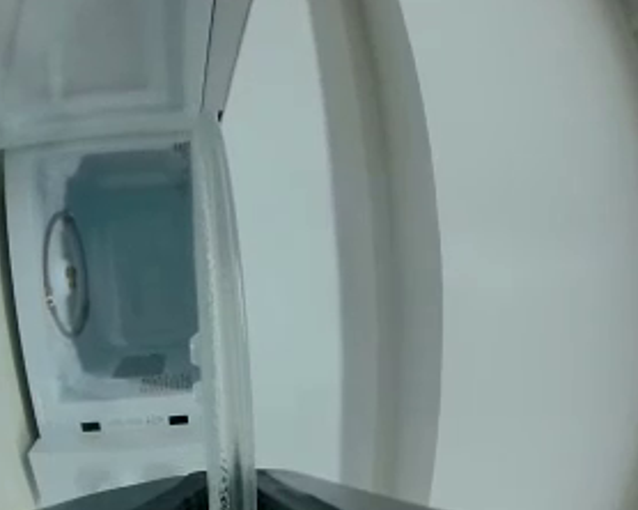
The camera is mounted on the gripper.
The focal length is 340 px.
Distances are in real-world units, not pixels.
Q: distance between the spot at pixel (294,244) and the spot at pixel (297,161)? ~0.20 meters
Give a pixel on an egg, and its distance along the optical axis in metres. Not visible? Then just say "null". null
